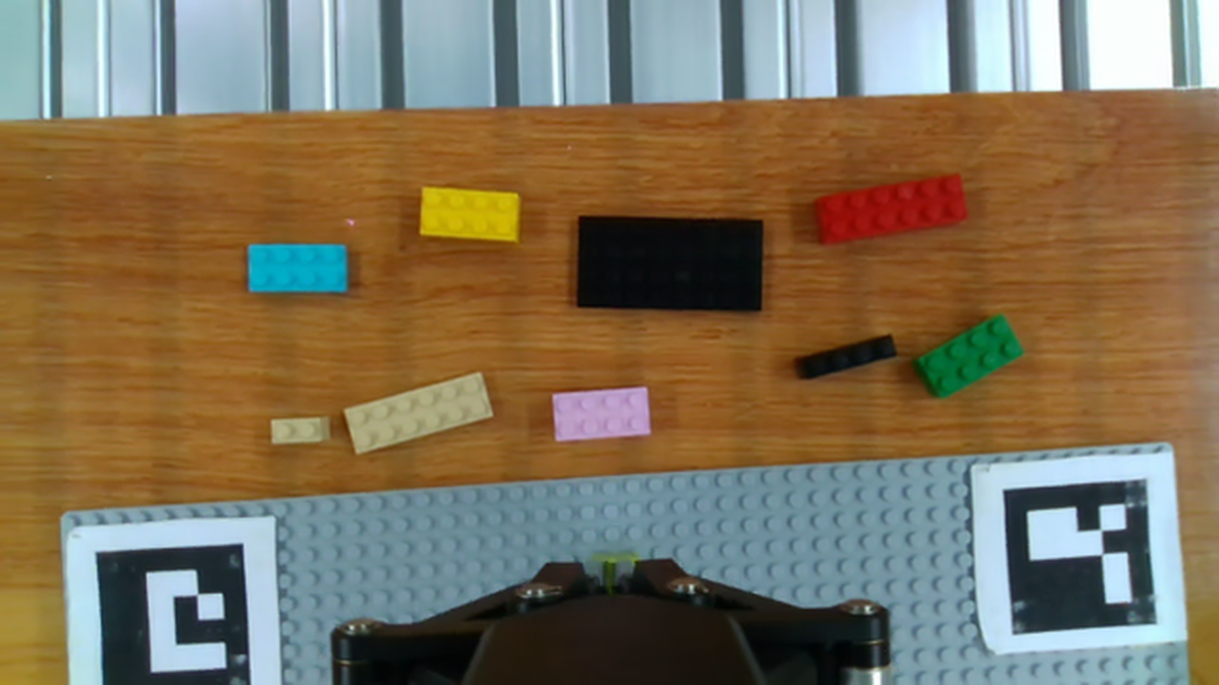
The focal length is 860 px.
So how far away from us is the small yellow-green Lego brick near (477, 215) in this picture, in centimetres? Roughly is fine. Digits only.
29

